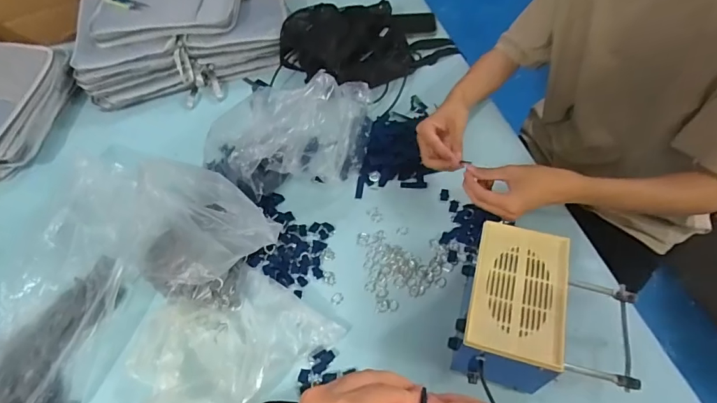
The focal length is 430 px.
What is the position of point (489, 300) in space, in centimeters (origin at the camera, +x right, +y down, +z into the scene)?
(16.1, 12.3, 54.0)

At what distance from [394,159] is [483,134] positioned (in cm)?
18.4

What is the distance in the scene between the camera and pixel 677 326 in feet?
4.15

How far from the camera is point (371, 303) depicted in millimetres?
667

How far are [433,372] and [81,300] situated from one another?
540 millimetres

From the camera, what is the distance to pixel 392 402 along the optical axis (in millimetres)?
293

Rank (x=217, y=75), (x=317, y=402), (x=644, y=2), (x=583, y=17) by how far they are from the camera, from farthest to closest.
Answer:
(x=217, y=75) > (x=583, y=17) > (x=644, y=2) > (x=317, y=402)

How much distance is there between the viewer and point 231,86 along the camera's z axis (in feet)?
3.08

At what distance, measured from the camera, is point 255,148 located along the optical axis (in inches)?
28.25

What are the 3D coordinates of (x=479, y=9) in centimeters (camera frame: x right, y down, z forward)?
(54.6, -87.2, 204.3)

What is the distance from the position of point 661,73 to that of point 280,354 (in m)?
0.71

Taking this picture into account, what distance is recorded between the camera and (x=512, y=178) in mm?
645

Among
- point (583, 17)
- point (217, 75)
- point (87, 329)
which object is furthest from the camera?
point (217, 75)

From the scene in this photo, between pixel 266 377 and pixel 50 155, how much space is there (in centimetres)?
66.4

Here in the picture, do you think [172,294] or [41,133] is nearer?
[172,294]

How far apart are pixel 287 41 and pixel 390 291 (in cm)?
55.9

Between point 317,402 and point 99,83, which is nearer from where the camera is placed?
point 317,402

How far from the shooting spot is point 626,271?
0.93 metres

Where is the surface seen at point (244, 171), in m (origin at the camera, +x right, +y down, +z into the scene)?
(-0.182, -0.047, 0.677)

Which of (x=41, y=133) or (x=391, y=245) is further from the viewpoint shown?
(x=41, y=133)

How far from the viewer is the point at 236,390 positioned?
0.56m

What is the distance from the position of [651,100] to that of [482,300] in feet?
1.51

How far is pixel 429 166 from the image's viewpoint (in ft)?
2.38
